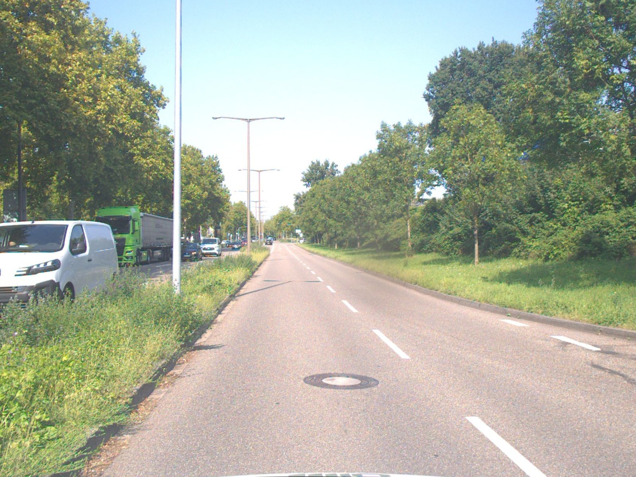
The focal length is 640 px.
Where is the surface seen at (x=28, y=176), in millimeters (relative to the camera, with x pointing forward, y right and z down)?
(40453, -18409, -3754)

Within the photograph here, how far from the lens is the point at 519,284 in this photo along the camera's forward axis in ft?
65.8

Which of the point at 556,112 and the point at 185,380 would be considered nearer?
the point at 185,380

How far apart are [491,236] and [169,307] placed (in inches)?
1120

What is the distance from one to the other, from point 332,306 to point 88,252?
655cm

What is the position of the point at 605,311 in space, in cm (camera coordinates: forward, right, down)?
(1321, 585, 141)

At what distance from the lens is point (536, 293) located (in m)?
16.5

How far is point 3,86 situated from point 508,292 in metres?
21.8

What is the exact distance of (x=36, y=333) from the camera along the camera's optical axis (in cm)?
763

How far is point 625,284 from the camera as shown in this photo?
1739 cm

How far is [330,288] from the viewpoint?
2334 centimetres

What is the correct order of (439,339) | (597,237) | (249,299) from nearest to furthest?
(439,339), (249,299), (597,237)

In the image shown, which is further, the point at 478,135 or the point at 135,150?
the point at 135,150

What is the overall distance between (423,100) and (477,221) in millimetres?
14205

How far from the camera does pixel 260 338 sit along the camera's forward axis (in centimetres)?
1075

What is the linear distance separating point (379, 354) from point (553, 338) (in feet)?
14.6

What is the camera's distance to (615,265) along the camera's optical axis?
22.1m

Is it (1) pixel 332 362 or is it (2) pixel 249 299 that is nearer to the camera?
(1) pixel 332 362

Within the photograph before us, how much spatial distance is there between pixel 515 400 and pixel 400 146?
36.9 m

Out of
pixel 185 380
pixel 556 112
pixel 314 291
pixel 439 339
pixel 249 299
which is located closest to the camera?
pixel 185 380

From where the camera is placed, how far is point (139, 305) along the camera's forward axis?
9716 mm

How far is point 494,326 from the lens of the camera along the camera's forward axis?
1289cm

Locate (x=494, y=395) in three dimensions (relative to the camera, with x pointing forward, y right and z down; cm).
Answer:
(700, 191, 162)
